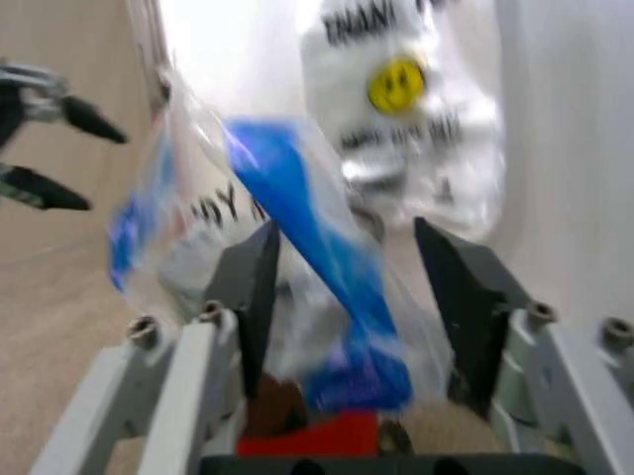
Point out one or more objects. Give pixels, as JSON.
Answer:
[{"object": "bag", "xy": [296, 198]}]

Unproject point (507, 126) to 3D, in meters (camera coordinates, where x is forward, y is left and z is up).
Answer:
(0.437, -0.263, 0.116)

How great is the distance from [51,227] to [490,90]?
1.646m

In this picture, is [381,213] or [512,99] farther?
[381,213]

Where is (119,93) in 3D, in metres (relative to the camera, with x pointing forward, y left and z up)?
(1.437, 0.881, 0.491)

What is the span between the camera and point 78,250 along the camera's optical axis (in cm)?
129.3

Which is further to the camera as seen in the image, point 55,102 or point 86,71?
point 86,71

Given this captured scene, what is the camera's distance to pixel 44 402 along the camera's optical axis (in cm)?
62.9

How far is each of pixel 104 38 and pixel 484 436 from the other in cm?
171.4

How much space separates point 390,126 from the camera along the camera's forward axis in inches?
20.46

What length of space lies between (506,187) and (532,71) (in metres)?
0.115

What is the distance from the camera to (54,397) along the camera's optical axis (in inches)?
24.99

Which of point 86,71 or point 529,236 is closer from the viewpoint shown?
point 529,236

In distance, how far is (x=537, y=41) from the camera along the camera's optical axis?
1.303ft

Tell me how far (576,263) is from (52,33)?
173.7 cm

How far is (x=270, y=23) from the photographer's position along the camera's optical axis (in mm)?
679

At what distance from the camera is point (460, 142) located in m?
0.418

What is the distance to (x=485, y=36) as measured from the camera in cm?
36.5
